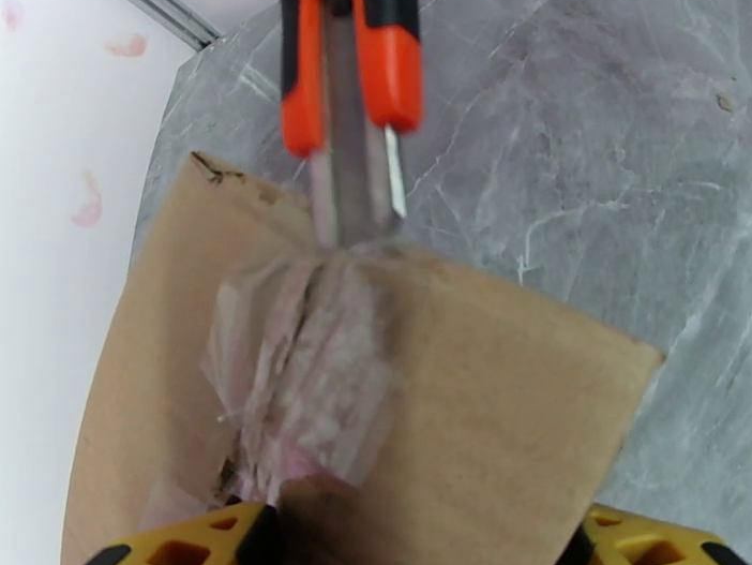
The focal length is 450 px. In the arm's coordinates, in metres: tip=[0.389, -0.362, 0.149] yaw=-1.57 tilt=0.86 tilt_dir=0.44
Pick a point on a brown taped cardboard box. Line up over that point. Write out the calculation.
Brown taped cardboard box: at (513, 418)
Spot straight below the gripper: (428, 523)
Error right in the picture ~ 0.024 m
Error up in the picture ~ 0.023 m
Picture right, in the arm's axes = (cos(yaw), sin(yaw)) = (cos(-1.57), sin(-1.57)) = (0.001, -1.000)
Picture up, in the arm's axes = (-sin(yaw), cos(yaw)) = (1.000, 0.001)
Move = error right * picture right + error up * picture up = 0.024 * (0.001, -1.000) + 0.023 * (1.000, 0.001) = (0.023, -0.024) m
Goal = tip + move = (0.389, -0.362) + (0.023, -0.024) = (0.412, -0.386) m
Length of the move = sqrt(0.023**2 + (-0.024)**2) = 0.033 m
Already lined up (within 0.02 m)? 0.033 >= 0.02, so no
